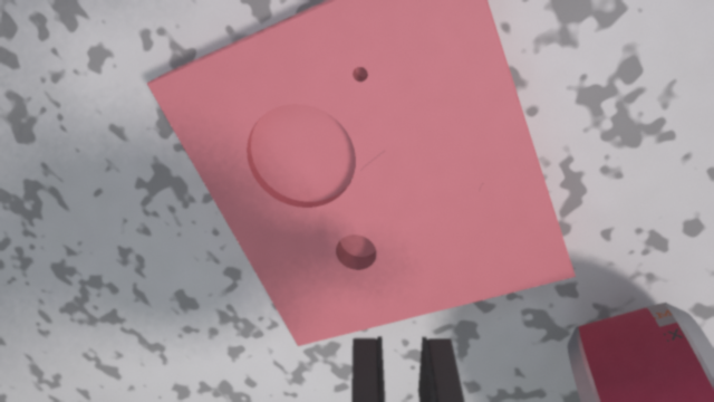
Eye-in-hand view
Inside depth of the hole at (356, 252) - 0.8 cm
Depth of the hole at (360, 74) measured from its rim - 0.6 cm
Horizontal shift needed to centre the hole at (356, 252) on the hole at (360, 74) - 5.8 cm
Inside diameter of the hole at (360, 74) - 0.4 cm
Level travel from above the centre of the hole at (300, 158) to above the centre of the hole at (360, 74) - 3.2 cm
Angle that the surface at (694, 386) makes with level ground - 73°
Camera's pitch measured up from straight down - 28°
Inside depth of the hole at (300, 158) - 0.4 cm
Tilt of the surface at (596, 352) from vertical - 4°
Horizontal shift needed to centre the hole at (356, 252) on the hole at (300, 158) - 3.6 cm
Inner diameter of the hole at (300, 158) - 3.4 cm
